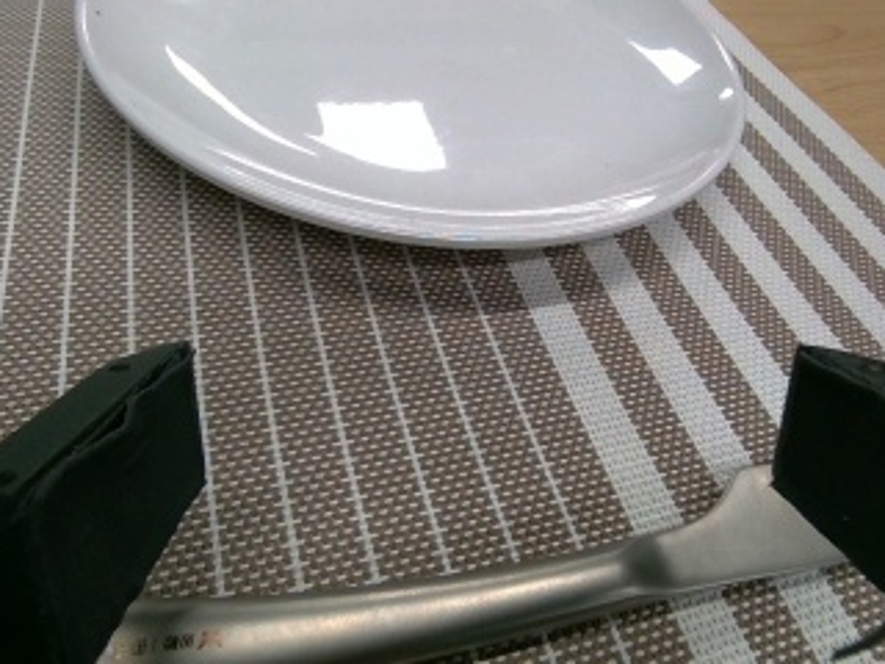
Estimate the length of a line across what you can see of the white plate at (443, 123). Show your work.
Physical size ≈ 16.5 cm
Edges: (131, 124), (742, 124)
Apparent size = 742 − 131 = 611 px
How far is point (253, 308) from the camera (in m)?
0.13
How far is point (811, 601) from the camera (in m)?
0.11
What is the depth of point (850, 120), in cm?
22.4
